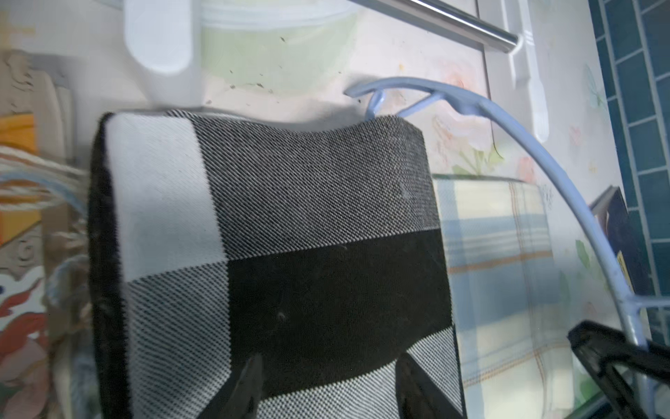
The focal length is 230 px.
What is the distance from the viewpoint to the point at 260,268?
0.435 feet

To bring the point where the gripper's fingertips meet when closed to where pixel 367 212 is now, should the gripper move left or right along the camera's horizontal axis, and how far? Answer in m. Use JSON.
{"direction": "right", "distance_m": 0.027}

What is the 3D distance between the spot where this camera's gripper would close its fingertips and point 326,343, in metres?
0.048

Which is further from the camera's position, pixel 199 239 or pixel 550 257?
pixel 550 257

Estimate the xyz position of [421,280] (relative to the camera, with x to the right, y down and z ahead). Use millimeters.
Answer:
(68, 38, 169)

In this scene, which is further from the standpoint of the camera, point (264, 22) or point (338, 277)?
point (264, 22)

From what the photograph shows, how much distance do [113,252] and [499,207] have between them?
328 mm

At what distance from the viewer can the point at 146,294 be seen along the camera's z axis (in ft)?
0.364

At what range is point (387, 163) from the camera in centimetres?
16.4

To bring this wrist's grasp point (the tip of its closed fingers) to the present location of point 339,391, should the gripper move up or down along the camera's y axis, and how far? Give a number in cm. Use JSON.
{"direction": "down", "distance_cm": 4.3}

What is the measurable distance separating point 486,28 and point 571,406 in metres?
0.435

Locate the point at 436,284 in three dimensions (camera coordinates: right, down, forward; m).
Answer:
(0.082, 0.042, 0.177)

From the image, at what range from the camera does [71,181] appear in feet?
0.404

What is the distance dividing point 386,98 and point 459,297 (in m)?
0.200

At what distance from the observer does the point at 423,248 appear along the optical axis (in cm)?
17.2

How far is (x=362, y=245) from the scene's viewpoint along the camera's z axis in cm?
15.5

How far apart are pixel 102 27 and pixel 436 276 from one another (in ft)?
0.919

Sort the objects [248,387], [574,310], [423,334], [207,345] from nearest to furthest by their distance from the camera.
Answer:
1. [248,387]
2. [207,345]
3. [423,334]
4. [574,310]

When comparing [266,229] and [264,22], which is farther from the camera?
[264,22]

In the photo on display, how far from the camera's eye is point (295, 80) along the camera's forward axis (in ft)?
0.667

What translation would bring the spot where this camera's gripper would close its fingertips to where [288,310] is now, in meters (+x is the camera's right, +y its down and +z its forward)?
(-0.023, -0.004, 0.040)

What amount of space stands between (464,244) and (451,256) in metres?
0.022

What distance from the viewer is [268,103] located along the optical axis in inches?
7.56

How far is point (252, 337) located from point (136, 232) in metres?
0.076

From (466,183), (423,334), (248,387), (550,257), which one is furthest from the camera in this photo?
(550,257)

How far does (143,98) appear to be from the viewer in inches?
6.22

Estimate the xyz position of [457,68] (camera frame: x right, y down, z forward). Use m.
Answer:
(0.162, -0.181, 0.292)
